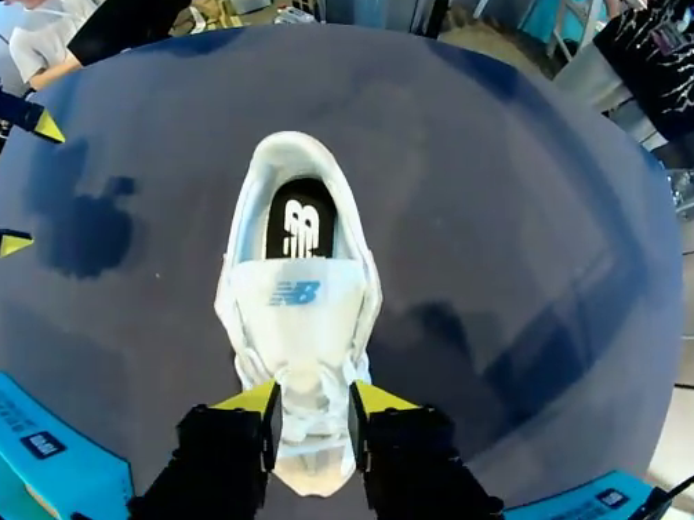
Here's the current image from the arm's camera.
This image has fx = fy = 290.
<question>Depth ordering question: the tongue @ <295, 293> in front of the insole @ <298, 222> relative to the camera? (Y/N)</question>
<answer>Y</answer>
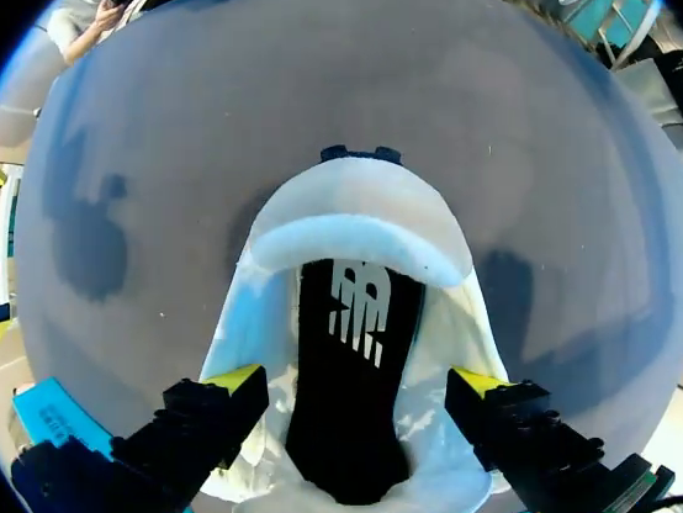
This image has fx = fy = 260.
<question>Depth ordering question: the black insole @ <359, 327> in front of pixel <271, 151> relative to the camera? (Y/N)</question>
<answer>Y</answer>
